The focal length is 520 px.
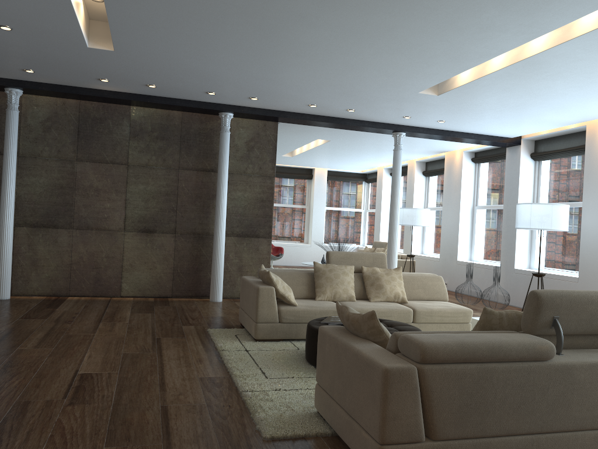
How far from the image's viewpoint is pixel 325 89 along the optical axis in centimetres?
667

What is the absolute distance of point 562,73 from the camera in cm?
550

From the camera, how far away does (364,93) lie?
265 inches

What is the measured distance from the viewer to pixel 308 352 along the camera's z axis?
14.9 ft

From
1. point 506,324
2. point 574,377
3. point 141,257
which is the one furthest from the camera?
point 141,257

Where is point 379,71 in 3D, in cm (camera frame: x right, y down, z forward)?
(89, -171, 576)

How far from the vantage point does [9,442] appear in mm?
2747

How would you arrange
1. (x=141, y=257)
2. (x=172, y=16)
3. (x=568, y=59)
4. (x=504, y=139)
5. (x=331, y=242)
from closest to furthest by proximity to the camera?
(x=172, y=16) → (x=568, y=59) → (x=141, y=257) → (x=504, y=139) → (x=331, y=242)

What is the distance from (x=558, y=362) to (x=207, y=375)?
8.42ft

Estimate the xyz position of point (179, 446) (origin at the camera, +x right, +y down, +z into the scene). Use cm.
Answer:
(-65, 121, 282)

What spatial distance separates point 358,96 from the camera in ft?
22.6

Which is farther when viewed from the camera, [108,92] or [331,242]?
[331,242]

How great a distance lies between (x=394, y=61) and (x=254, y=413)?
12.5 feet

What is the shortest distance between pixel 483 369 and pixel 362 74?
413 cm

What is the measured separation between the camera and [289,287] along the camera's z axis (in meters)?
5.57

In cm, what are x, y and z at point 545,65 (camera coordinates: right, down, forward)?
(250, -162, 527)

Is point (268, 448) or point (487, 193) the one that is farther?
point (487, 193)

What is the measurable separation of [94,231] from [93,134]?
56.3 inches

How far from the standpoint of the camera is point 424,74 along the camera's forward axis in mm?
5800

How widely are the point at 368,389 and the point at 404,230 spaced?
10982 millimetres

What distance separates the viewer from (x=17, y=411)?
317 centimetres

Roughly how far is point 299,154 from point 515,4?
355 inches
